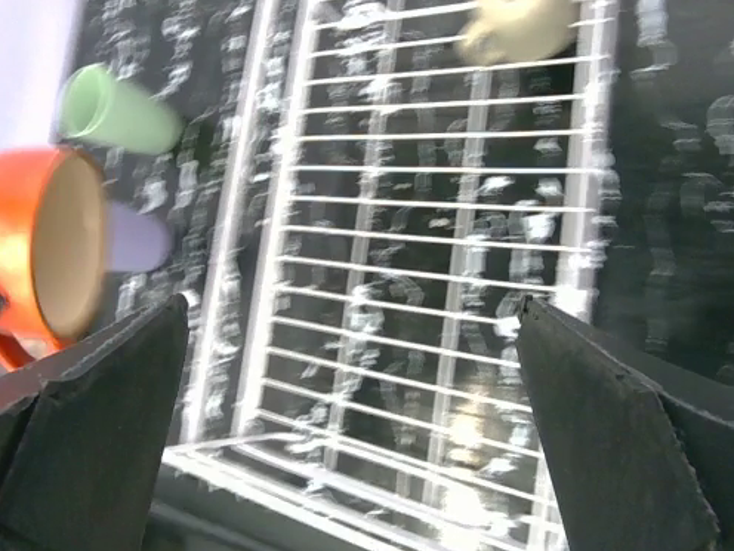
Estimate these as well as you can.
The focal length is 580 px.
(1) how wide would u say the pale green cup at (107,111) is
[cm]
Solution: 6.8cm.
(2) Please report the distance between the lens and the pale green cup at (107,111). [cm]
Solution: 57.7cm.
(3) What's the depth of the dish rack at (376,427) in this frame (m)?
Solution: 0.472m.
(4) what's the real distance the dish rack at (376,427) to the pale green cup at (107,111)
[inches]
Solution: 15.8in.
